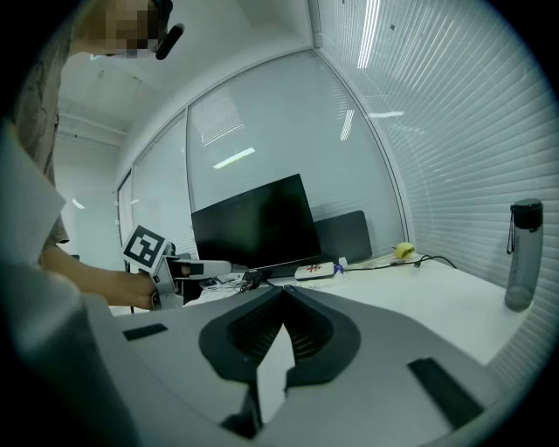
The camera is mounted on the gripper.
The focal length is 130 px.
Tell me how much more distant the surface at (174,219) is than the surface at (255,232).
33.3 centimeters
which is nearer, the surface at (224,141) or the surface at (322,257)
The surface at (322,257)
Give me the depth of the surface at (292,275).
64.2 centimeters
Estimate the camera's range to the surface at (169,193).
92.3 centimeters
The surface at (381,140) closer than 32 centimeters to the lens?
No
For the log: distance between the surface at (322,257) and the surface at (224,141)?
94.9 centimeters
